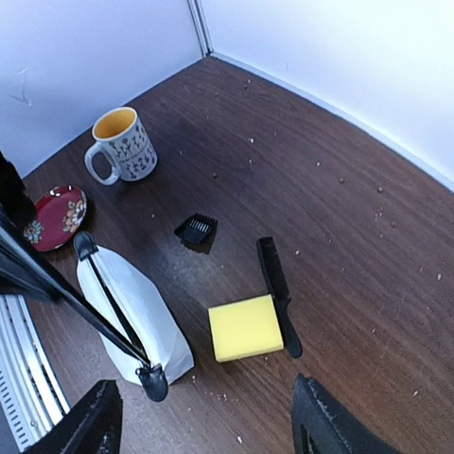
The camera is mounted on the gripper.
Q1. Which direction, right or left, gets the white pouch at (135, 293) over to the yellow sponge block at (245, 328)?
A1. Right.

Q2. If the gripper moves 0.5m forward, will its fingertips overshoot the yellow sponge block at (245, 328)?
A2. Yes.

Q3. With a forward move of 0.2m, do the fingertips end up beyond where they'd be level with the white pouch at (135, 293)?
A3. No.

